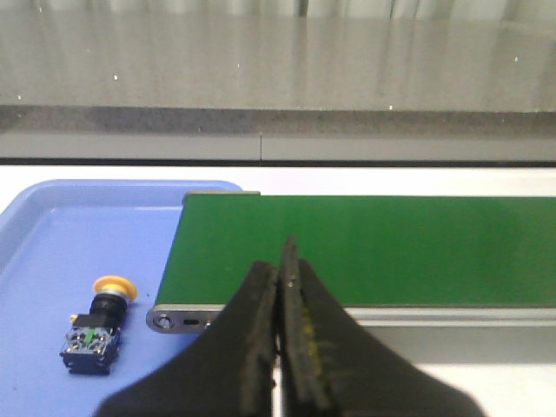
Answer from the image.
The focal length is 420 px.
**Which of the spot at (x=449, y=307) and the spot at (x=421, y=376) is at the greater distance from the camera?**
spot at (x=449, y=307)

**What's the z-distance of the spot at (x=248, y=125) from the camera, in metres? A rough figure will do. Digits only.**
0.58

**Along the viewing direction, how far away is the spot at (x=202, y=387), in metres? A rough figure will do. Digits only.**
0.06

**Tell me the distance from the viewpoint to the spot at (x=17, y=273). I need it in metres. A rough figure will do. Digits only.**
0.43

**Which one is closer to the lens, the spot at (x=524, y=168) or the spot at (x=400, y=259), in this image?**
spot at (x=400, y=259)

